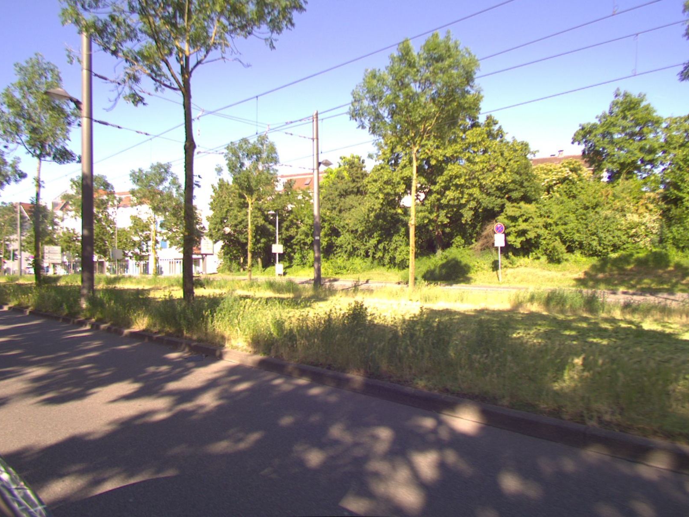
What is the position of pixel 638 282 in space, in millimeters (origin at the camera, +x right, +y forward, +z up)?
(13908, 20364, -1101)

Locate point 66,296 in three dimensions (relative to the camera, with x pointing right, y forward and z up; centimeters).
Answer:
(-843, 1301, -111)

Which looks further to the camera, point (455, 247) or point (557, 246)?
point (455, 247)

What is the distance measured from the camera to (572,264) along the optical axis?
23925 mm

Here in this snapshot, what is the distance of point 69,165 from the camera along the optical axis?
54.5 ft

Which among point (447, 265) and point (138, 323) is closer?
point (138, 323)

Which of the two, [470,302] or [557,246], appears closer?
[470,302]

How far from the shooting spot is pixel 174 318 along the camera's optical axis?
805cm

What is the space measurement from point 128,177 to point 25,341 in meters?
22.4

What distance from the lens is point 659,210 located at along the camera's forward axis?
2252cm

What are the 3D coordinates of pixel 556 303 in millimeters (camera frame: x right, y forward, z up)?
(6014, 12185, -1254)

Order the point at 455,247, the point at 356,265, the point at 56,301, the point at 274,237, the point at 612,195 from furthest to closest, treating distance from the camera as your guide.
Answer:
the point at 274,237
the point at 356,265
the point at 455,247
the point at 612,195
the point at 56,301

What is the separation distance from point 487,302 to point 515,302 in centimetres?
87

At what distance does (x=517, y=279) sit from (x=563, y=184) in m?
8.03

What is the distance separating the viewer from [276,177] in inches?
901

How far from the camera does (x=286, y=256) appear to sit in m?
46.1

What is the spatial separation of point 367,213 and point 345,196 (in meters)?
9.86

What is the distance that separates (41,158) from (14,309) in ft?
18.1

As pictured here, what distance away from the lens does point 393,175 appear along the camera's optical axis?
96.0 feet

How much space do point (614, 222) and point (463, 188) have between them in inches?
336

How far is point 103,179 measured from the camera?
120ft

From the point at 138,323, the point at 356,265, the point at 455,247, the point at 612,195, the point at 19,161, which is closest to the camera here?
the point at 138,323

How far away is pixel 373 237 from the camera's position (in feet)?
125
